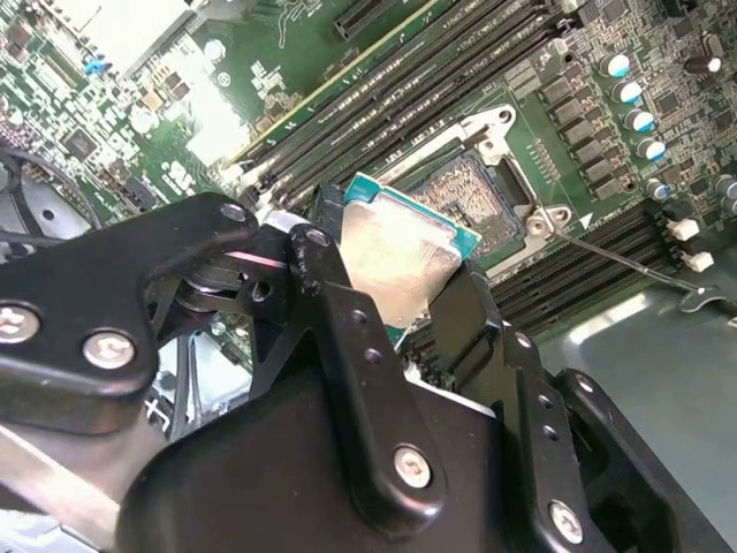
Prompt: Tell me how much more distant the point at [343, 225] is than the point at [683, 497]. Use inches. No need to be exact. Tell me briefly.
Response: 2in farther.

